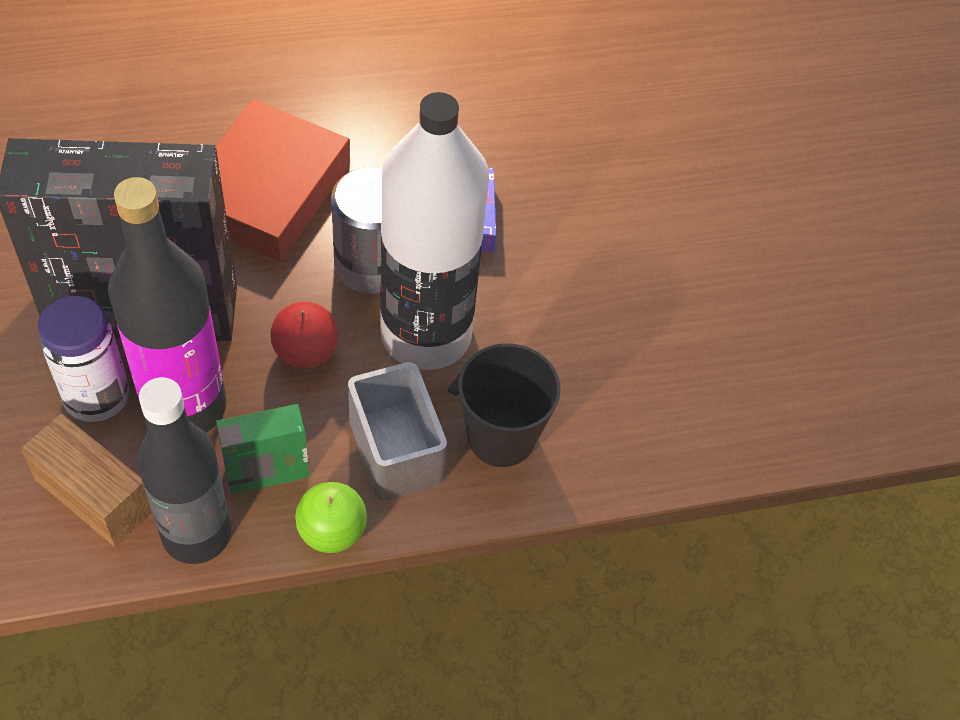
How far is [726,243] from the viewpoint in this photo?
137.1 cm

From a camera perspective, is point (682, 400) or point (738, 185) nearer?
point (682, 400)

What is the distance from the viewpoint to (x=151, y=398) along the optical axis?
0.965 meters

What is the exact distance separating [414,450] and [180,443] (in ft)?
0.884

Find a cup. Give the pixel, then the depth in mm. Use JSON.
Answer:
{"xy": [507, 401], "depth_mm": 1235}

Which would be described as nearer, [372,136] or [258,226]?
[258,226]

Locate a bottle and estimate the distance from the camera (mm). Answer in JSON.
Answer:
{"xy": [181, 477], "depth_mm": 1023}

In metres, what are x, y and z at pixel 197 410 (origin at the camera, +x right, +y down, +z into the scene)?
(-0.248, 0.044, 1.177)

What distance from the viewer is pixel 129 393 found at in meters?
1.231

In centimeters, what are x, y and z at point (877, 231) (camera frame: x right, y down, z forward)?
(41.3, -13.4, 139.3)

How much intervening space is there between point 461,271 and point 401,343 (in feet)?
0.406

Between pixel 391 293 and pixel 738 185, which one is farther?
pixel 738 185

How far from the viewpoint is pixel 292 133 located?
1.360 m

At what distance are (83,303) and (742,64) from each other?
789 mm

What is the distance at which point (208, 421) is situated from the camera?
120.3 centimetres

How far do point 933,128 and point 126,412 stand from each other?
91.2cm

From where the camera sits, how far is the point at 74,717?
5.853 feet

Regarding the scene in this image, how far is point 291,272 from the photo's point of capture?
131.6 centimetres

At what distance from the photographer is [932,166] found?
144.7 centimetres
